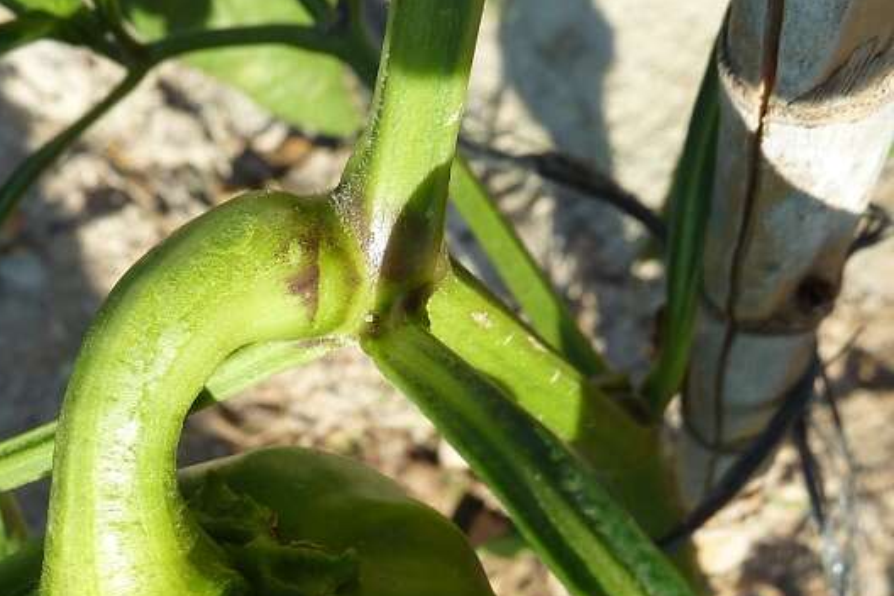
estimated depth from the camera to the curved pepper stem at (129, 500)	270 millimeters.
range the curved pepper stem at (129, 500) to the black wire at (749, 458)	141 millimeters.
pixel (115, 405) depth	265 millimeters.
